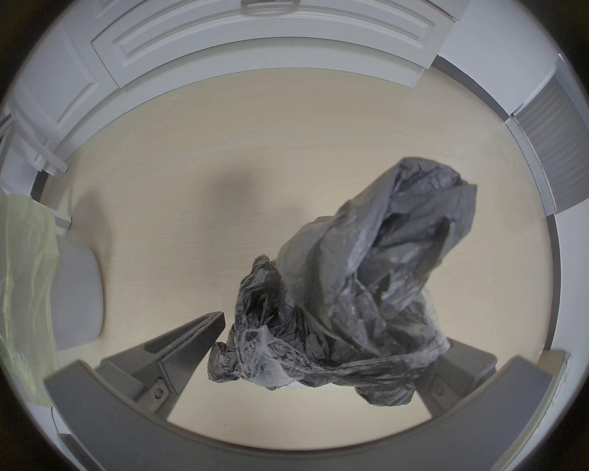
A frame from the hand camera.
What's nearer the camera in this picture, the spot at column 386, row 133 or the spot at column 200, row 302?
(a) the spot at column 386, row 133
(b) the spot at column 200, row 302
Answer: (b)
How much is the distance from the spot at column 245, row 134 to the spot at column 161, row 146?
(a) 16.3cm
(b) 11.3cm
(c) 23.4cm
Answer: (a)
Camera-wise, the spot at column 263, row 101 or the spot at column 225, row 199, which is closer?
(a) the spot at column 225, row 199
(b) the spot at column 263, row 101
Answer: (a)
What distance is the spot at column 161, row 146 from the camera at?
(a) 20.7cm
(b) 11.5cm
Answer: (a)
